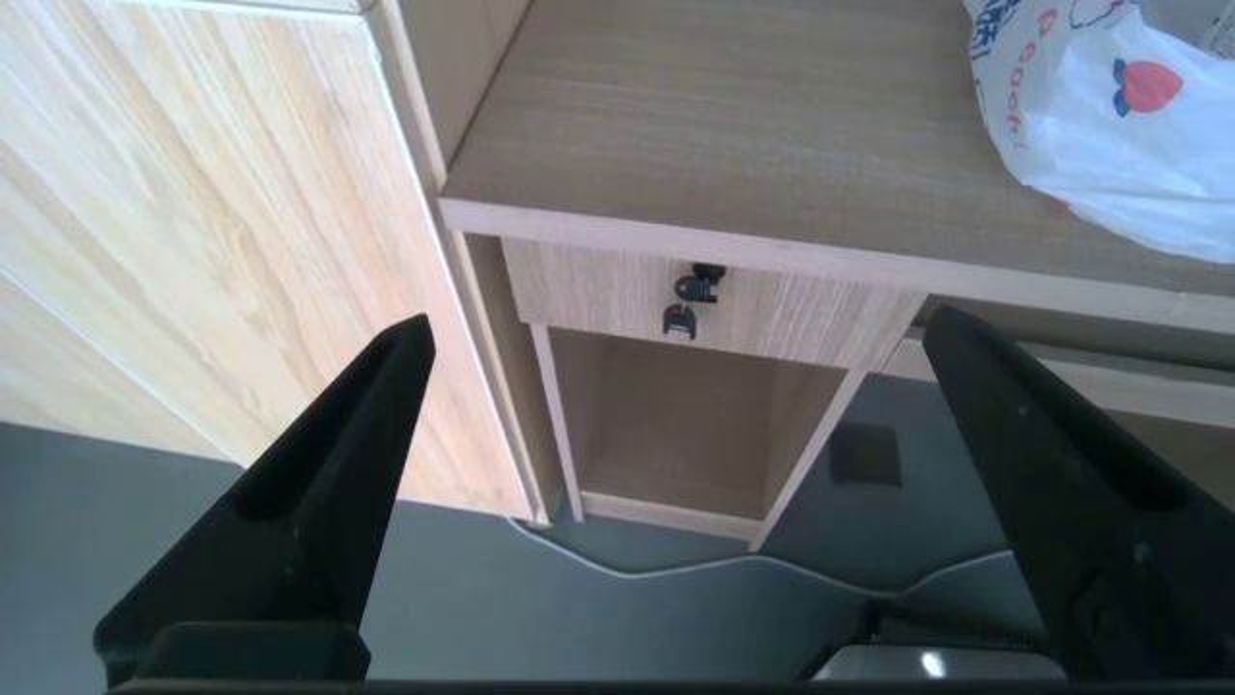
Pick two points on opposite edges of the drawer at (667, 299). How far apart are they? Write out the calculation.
True size: about 26.7 cm
Endpoints: (512, 277), (904, 333)
Size in pixels = sqrt((904 - 512)^2 + (333 - 277)^2) = 396 px
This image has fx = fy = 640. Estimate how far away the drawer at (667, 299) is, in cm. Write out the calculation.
Depth = focal length * true size / size in pixels = 640 * 26.7 / 396 = 43.2 cm
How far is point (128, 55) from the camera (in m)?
0.328
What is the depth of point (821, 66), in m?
0.443
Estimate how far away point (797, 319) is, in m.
0.424
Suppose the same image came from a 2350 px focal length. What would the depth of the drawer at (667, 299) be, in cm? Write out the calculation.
Depth = focal length * true size / size in pixels = 2350 * 26.7 / 396 = 158.4 cm
